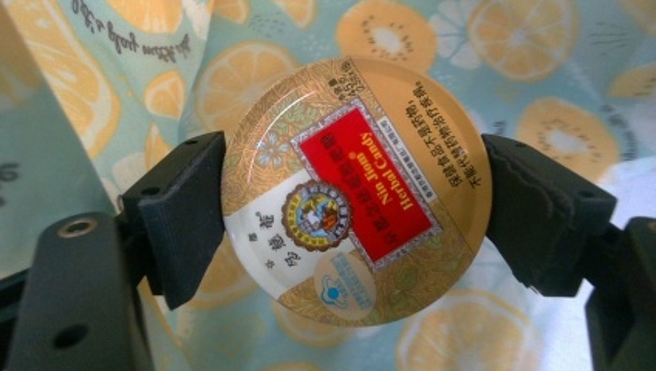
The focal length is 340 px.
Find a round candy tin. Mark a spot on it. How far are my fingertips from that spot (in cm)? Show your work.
Where the fingertips would meet: pixel (342, 170), depth ≈ 10.8 cm
Round candy tin: pixel (356, 187), depth ≈ 7.9 cm
Ahead = object depth − fingertip depth = 7.9 − 10.8 = -2.9 cm
Right of the fingertips ≈ 0.2 cm
Down from the fingertips ≈ 0.5 cm
Straight-line distance = √(ahead² + right² + down²) = √((-2.9)² + 0.2² + 0.5²) = 2.9 cm
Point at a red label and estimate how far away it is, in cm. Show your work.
Position in the image: (345, 152)
Edges: (328, 127), (403, 244)
Span in pixels = √((403 − 328)² + (244 − 127)²) = 139 px
Real span ≈ 3.3 cm
Distance from the camera = focal length × real span ÷ span in pixels = 340 × 3.3 ÷ 139 = 8.1 cm
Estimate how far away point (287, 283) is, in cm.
8.0
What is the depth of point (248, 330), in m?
0.121
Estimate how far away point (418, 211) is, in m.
0.079
